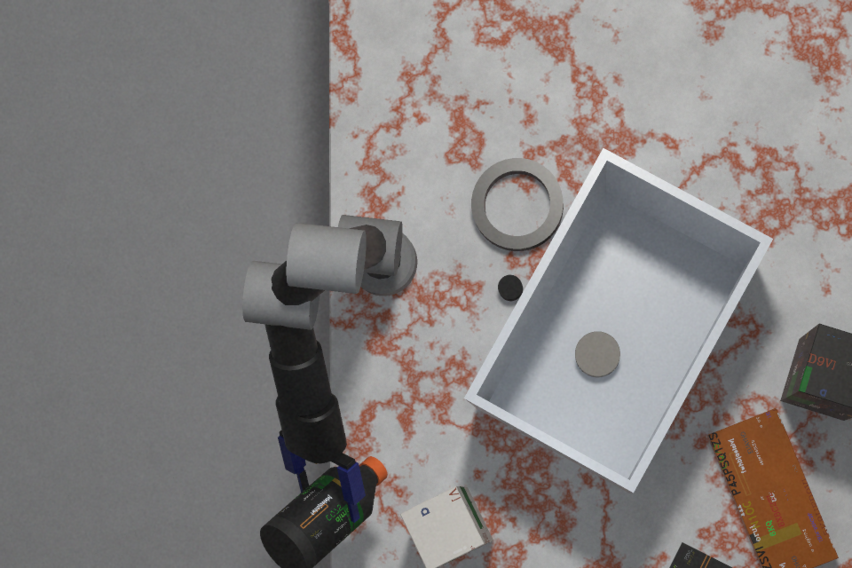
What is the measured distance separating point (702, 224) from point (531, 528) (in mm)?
405

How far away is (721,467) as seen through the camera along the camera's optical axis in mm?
2245

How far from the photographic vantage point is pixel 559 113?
2329 mm

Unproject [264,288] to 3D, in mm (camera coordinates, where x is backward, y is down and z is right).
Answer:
(-1904, 5, -154)

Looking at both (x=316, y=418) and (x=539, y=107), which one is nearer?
(x=316, y=418)

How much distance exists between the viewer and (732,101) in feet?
7.592

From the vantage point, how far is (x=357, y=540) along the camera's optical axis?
2295 mm

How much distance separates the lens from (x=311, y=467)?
295.4 centimetres

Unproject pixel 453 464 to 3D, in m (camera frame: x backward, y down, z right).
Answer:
(-2.296, 0.207, 0.032)

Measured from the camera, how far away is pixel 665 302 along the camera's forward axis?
2293 millimetres

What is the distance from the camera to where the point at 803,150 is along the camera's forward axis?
230.1 cm

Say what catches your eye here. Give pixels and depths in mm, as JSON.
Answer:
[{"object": "cap", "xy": [510, 287], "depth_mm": 2289}]

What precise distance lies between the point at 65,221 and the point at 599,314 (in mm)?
1049

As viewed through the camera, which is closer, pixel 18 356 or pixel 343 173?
pixel 343 173

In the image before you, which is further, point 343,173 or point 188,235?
point 188,235

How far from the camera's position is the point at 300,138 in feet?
9.872

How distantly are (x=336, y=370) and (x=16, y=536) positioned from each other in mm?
877

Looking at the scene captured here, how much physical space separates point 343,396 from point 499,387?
180 millimetres
